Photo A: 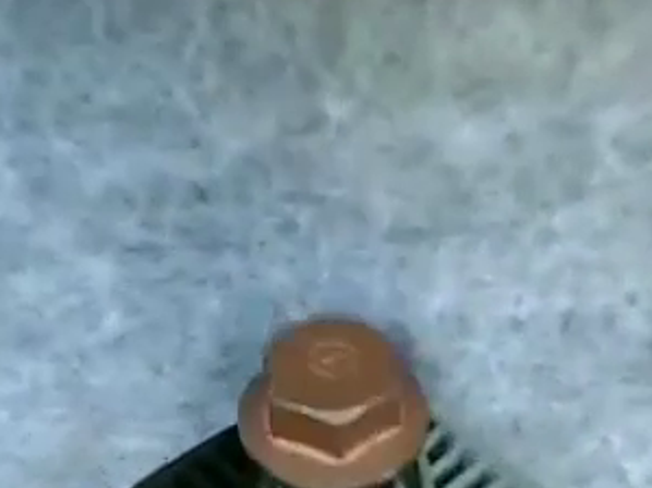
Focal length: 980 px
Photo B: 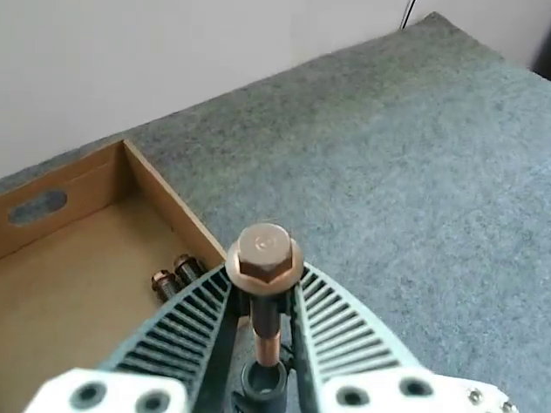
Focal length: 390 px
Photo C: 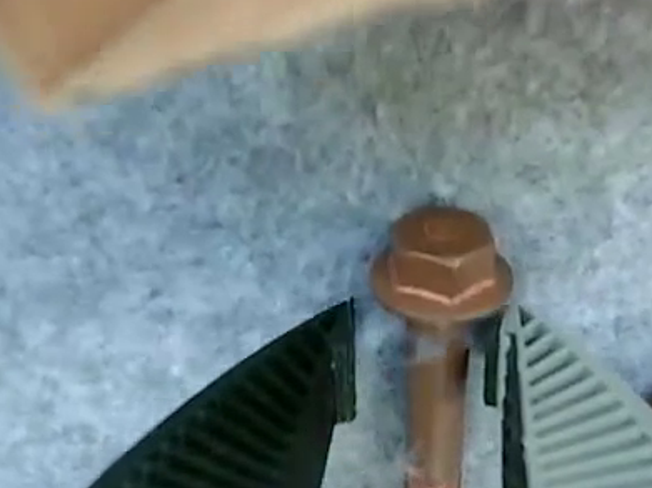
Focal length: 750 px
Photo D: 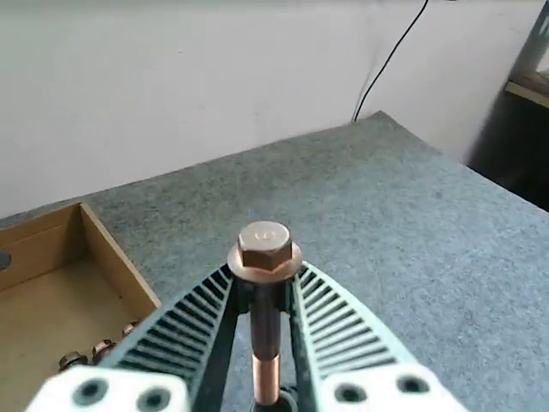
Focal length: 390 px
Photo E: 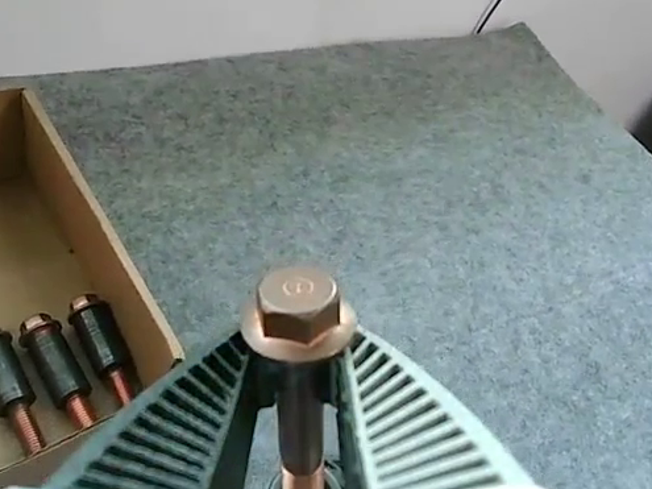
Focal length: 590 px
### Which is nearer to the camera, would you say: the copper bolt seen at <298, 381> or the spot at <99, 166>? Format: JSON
{"result": "copper bolt seen at <298, 381>"}

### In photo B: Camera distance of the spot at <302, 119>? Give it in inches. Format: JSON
{"result_in": 18.7}

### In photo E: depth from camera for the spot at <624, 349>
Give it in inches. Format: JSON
{"result_in": 16.0}

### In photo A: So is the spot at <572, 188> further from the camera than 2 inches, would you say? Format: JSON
{"result": true}

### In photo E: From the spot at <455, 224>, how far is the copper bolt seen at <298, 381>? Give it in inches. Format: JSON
{"result_in": 13.5}

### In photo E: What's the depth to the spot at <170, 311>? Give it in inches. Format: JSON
{"result_in": 12.6}

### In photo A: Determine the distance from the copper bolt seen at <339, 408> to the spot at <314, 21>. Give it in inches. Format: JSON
{"result_in": 1.6}

